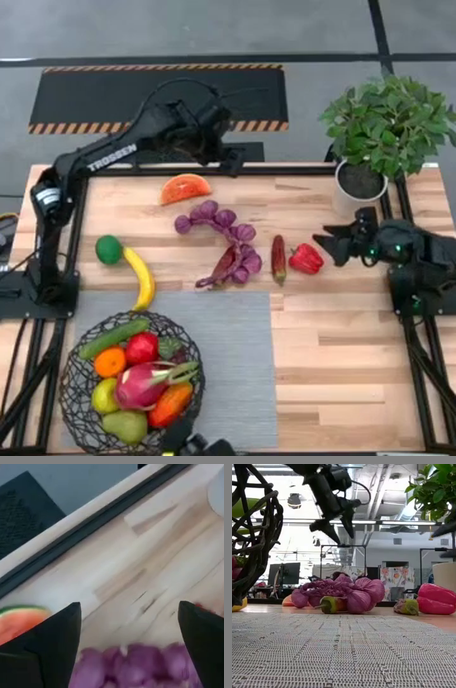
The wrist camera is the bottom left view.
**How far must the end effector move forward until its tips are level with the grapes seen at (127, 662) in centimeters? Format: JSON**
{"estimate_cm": 9.3}

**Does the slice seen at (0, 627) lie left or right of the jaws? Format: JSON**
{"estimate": "left"}

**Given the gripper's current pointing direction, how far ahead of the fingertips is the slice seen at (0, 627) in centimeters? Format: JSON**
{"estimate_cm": 11.6}

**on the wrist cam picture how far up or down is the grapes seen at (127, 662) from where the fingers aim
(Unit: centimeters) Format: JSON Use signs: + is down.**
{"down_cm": 12.1}

